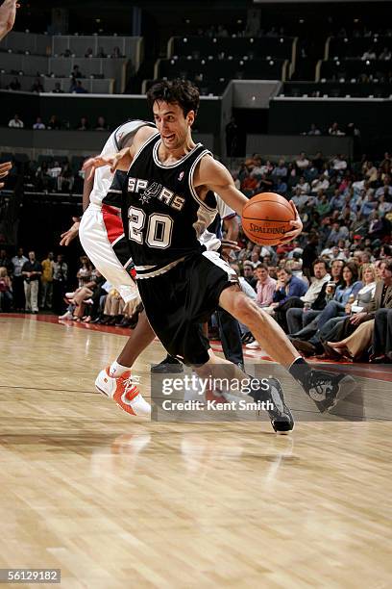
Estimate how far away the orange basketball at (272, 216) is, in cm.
409.0
